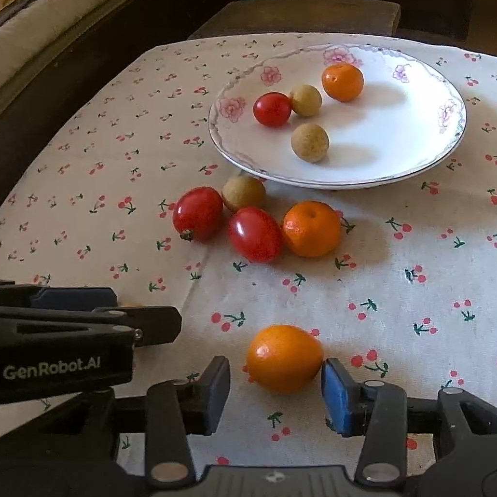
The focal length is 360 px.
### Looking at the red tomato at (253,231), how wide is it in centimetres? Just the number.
3.4

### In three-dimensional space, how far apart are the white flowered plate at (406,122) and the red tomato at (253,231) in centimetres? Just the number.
14.9

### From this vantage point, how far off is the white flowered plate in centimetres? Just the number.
23.7

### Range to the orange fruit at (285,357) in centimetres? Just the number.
14.3

